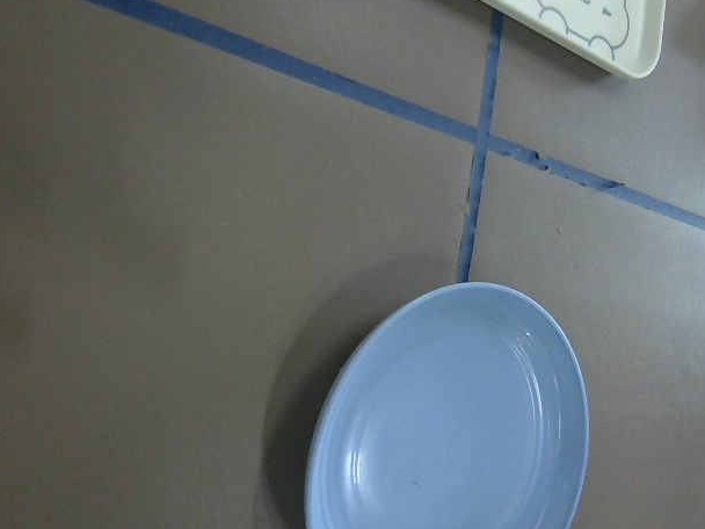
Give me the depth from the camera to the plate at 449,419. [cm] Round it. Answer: I'd say 32 cm.
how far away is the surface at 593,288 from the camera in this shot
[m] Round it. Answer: Maybe 0.39 m.
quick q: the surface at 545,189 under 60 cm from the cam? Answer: yes
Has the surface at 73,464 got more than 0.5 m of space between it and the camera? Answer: no
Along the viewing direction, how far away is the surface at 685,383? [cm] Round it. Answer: Maybe 45 cm.
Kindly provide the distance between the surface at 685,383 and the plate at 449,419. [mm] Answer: The distance is about 258 mm.
